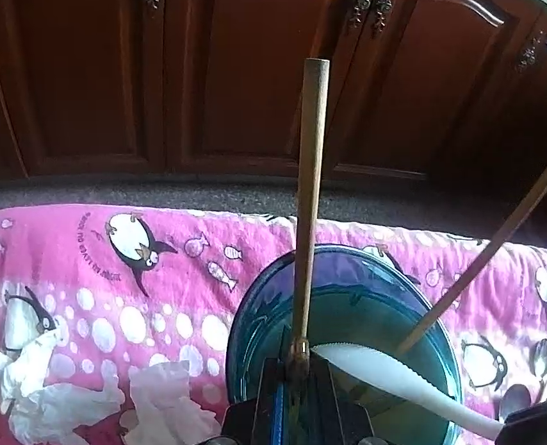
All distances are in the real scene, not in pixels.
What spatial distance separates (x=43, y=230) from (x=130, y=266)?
0.258ft

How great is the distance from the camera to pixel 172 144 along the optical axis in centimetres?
94.7

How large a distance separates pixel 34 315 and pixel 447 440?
0.27 m

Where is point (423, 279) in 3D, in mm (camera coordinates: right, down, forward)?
(123, 45, 304)

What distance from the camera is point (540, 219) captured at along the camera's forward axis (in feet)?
3.62

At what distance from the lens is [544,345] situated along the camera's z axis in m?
0.32

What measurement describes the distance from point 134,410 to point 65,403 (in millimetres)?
46

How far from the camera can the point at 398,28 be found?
0.74 meters

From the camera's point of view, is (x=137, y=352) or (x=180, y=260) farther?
(x=180, y=260)

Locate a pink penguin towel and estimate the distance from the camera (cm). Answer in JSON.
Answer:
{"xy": [170, 276], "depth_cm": 27.7}

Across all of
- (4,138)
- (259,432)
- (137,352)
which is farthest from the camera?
(4,138)

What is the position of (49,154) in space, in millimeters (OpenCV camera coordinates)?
(-582, -196, 906)

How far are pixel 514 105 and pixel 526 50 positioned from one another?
0.17 m

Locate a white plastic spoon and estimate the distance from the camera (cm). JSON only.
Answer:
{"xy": [381, 372], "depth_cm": 15.8}

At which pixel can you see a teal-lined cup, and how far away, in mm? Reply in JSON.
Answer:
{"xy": [432, 353], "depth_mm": 188}

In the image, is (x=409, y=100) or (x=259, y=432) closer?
(x=259, y=432)

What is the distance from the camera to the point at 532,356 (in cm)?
31.4

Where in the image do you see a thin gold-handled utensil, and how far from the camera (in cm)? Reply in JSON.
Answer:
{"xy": [298, 356], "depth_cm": 11.7}

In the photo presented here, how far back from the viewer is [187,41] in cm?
73.9

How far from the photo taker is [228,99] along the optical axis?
0.86 meters

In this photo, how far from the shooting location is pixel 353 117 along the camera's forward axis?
3.044 feet
